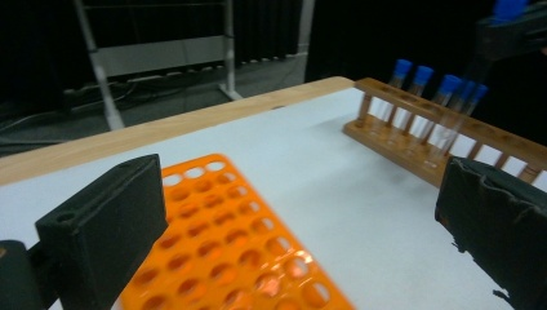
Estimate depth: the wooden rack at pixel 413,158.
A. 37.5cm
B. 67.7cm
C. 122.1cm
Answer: A. 37.5cm
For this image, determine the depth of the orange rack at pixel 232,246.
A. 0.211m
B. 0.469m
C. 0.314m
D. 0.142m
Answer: A. 0.211m
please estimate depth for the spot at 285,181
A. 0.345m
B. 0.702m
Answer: A. 0.345m
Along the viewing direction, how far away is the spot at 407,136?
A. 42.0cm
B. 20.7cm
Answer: A. 42.0cm
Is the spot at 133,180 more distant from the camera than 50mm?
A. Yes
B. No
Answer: A. Yes
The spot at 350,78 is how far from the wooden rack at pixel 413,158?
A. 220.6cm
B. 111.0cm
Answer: B. 111.0cm
